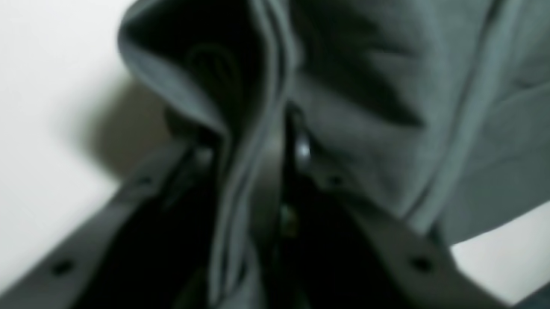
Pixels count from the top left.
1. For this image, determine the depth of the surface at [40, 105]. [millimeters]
The depth is 112 millimeters.
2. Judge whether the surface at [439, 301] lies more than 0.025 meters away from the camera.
yep
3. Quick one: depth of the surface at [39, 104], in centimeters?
Looks like 11.2 centimeters.
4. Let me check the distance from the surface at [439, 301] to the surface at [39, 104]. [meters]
Roughly 0.110 meters in a straight line.
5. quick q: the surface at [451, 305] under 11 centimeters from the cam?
yep
